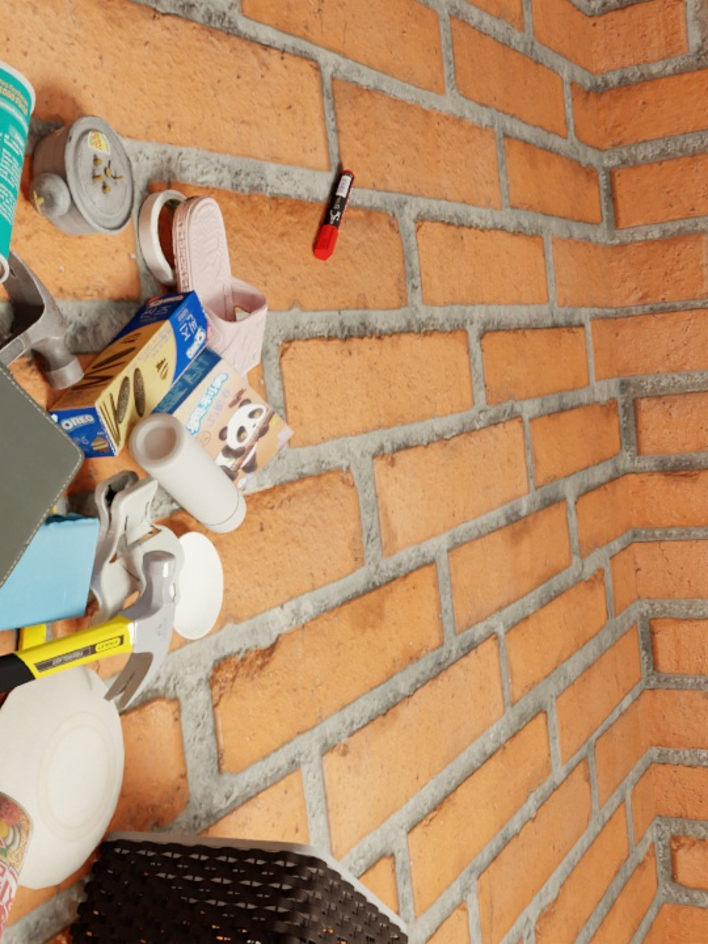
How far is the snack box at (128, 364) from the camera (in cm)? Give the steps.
Edge pixels: (200, 302), (72, 440)
Physical size parallel to the image plane ≈ 17.4 cm
Size in pixels = √((200 - 72)² + (440 - 302)²) = 188 px
Focal length ≈ 1200 px
Distance from the camera = focal length × physical size / size in pixels = 1200 × 17.4 / 188 = 111.1 cm
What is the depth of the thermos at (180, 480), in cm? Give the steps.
Edge pixels: (138, 422), (236, 529)
Physical size parallel to the image plane ≈ 13.7 cm
Size in pixels = √((236 - 138)² + (529 - 422)²) = 145 px
Distance from the camera = focal length × physical size / size in pixels = 1200 × 13.7 / 145 = 113.4 cm
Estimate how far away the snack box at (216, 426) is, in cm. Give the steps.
Edge pixels: (180, 376), (272, 457)
Physical size parallel to the image plane ≈ 12.4 cm
Size in pixels = √((272 - 180)² + (457 - 376)²) = 123 px
Distance from the camera = focal length × physical size / size in pixels = 1200 × 12.4 / 123 = 121.0 cm
